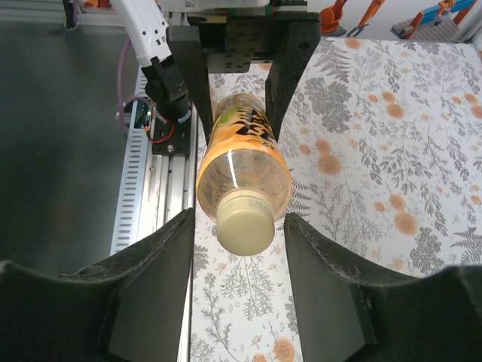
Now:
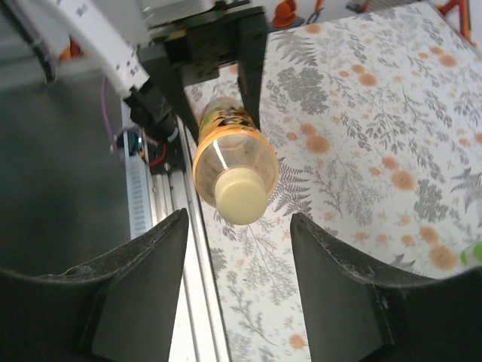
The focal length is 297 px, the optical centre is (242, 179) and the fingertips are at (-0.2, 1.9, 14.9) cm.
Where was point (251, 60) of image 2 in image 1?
[289, 68]
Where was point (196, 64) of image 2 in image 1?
[227, 54]
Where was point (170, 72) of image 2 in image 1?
[199, 58]
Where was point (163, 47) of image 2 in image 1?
[197, 30]
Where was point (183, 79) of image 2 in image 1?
[209, 65]
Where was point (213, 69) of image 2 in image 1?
[244, 63]
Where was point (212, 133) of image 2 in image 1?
[228, 140]
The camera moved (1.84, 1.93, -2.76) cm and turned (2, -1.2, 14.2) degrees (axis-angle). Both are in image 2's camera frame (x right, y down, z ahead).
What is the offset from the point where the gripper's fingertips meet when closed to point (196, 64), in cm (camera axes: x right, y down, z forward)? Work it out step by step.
In image 1: (227, 54)
Lens distortion: small
With the camera's turn undone = (227, 54) rotated by (-2, 1.2, -14.2) degrees = (205, 73)
Disparity in x = 205 - 196 = 9 px, too small to triangulate
Depth by eye ≈ 26.2 cm
Right of the camera = (x - centre x) × depth / focal length = (196 - 242) × 26.2 / 297 = -4.1 cm
Down from the camera = (y - centre y) × depth / focal length = (64 - 179) × 26.2 / 297 = -10.1 cm
Offset = (right, down, depth) - fingertips = (-4.1, -10.1, 26.2) - (-0.2, 1.9, 14.9) = (-3.9, -12.0, 11.3) cm
Would the fingertips close on that exact spot? no
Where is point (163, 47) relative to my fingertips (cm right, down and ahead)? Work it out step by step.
In image 1: (197, 30)
Lens distortion: small
With the camera's turn undone = (197, 30) rotated by (-2, 1.2, -14.2) degrees = (171, 58)
Disparity in y = 58 - 47 = 11 px
Pixels from centre = 58 - 179 = -121 px
Depth = (focal length × move down - pixels from centre × move ahead) / disparity = (297 × 1.93 - (-121) × (-2.76)) / 11 = (573.21 - 333.96) / 11 = 239.25 / 11 = 21.8 cm
Right of the camera ≈ -5.9 cm
Down from the camera ≈ -9.8 cm
Offset = (right, down, depth) - fingertips = (-5.9, -9.8, 21.8) - (-0.2, 1.9, 14.9) = (-5.7, -11.7, 6.9) cm
Would the fingertips close on that exact spot? no
